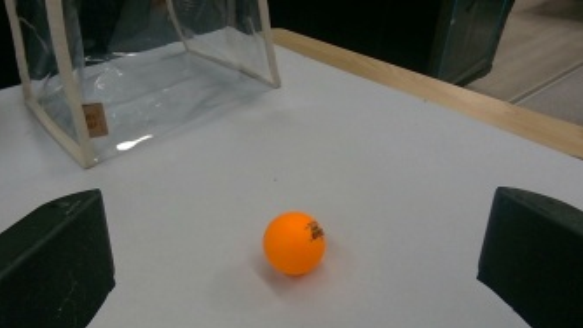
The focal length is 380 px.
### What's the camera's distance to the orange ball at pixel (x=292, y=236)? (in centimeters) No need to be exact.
23cm.

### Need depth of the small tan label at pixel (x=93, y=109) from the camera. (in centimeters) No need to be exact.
34cm.

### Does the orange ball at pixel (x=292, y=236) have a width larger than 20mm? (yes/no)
Yes.

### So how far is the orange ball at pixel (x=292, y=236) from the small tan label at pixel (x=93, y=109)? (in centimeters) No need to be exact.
23cm.

